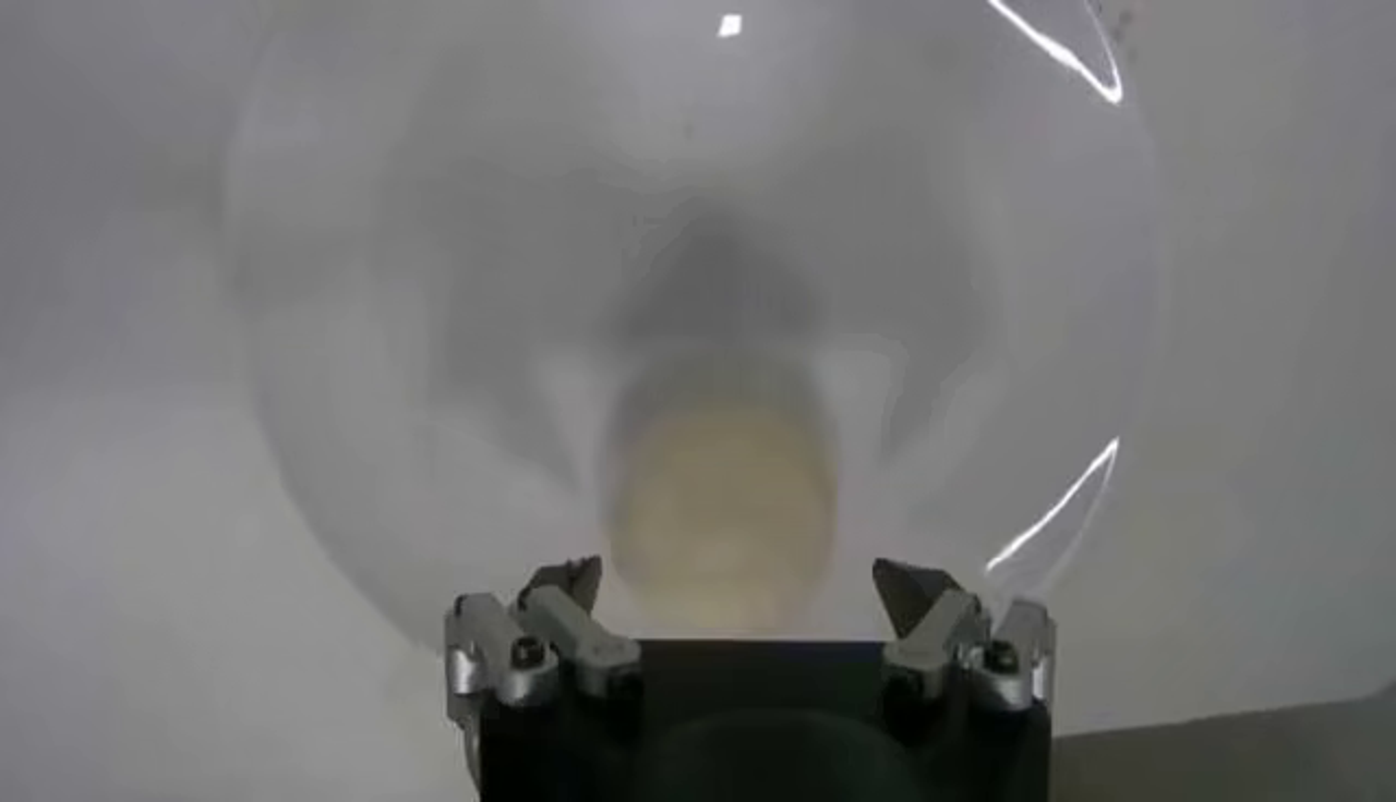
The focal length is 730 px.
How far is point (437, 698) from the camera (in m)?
0.261
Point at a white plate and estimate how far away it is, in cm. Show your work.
Location: (487, 147)
Edge pixels: (249, 322), (1154, 322)
Size in the image = 1154 - 249 = 905 px
True size ≈ 32.1 cm
Depth = focal length * true size / size in the image = 730 * 32.1 / 905 = 25.9 cm
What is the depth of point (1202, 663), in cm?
30.7
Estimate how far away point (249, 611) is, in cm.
24.9
